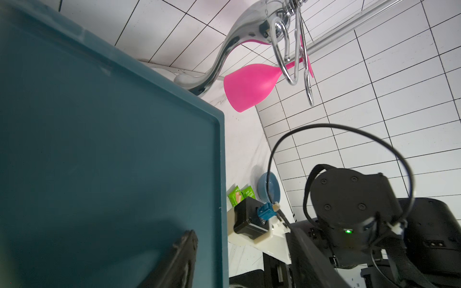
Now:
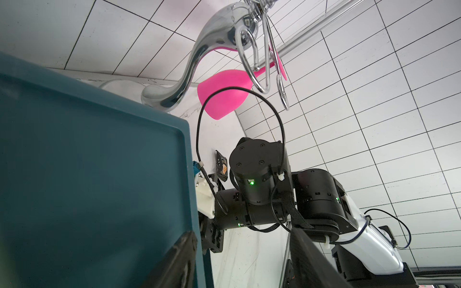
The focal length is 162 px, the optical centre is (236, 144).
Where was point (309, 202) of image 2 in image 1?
moved
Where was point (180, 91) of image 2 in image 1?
[208, 81]
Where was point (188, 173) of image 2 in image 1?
moved
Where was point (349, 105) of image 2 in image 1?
[379, 110]
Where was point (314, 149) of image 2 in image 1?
[334, 154]
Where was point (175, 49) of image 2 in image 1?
[206, 41]
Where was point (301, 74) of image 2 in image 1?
[328, 74]
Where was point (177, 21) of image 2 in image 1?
[210, 14]
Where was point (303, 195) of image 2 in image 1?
moved
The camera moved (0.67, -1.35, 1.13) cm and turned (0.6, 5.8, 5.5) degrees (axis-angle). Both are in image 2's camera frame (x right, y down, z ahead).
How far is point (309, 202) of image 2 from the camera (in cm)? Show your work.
Same point in image 1: it moved, so can't triangulate
Depth ≈ 21.1 cm
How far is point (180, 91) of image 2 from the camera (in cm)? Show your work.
Same point in image 1: (208, 81)
Lens distortion: small
Without the rotation = (208, 81) rotated by (-0.6, -5.8, -5.5) degrees = (185, 85)
Parallax in y = 85 − 91 = -6 px, too small to triangulate
Depth ≈ 28.4 cm
